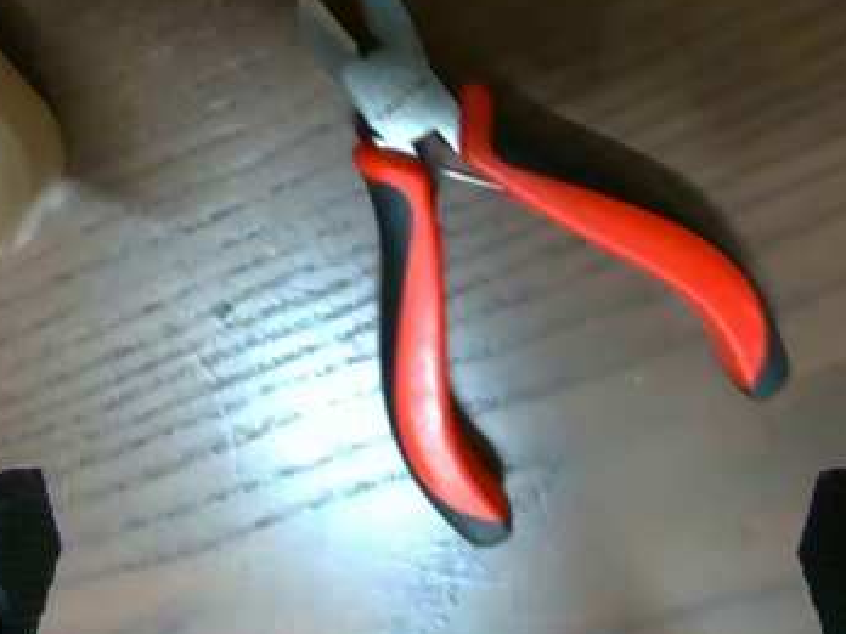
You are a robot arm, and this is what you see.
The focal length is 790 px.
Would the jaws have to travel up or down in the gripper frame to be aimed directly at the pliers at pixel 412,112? up
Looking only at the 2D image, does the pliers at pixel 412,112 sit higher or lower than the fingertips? higher
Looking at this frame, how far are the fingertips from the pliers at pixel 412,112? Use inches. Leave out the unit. 2.5
